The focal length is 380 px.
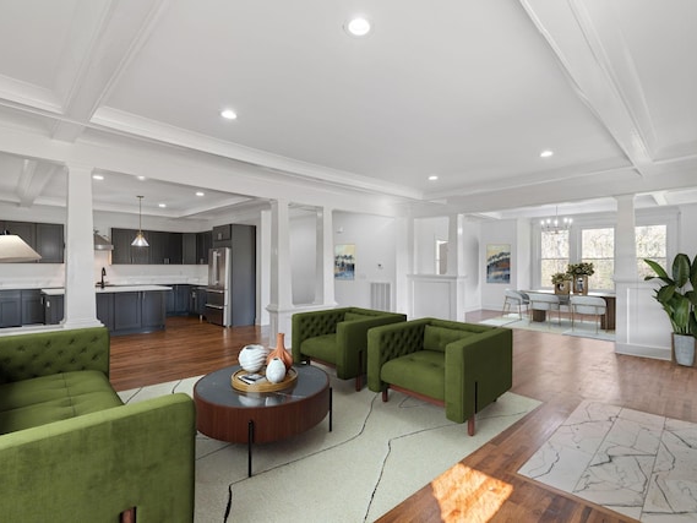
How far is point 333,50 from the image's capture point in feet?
7.76

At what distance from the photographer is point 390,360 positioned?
11.6 feet

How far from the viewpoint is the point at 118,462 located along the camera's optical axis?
4.92ft

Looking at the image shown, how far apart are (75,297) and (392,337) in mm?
3194

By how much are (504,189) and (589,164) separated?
145 cm

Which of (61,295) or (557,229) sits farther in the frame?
(557,229)

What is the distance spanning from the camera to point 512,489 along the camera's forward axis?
228 cm

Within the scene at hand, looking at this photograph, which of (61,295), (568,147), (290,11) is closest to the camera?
(290,11)

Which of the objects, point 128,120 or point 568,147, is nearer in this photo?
point 128,120

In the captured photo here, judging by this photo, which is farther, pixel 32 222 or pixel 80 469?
pixel 32 222

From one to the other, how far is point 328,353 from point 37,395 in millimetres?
2438

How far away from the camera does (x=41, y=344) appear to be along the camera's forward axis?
9.62ft

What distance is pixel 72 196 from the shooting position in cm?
379

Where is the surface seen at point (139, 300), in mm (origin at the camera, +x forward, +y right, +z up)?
(7127, -3955, -739)

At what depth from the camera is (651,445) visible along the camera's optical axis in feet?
9.24

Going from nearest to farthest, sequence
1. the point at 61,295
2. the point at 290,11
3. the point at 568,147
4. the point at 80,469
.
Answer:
the point at 80,469 < the point at 290,11 < the point at 568,147 < the point at 61,295

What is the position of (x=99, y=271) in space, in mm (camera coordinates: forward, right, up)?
(8554, -5639, -222)

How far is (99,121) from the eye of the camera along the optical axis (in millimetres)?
3279

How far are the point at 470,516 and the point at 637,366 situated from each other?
4126mm

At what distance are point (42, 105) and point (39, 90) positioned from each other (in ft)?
0.40

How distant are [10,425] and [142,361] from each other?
10.4ft

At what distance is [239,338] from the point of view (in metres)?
6.59

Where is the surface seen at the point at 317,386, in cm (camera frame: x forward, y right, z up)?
(286, -23, -94)
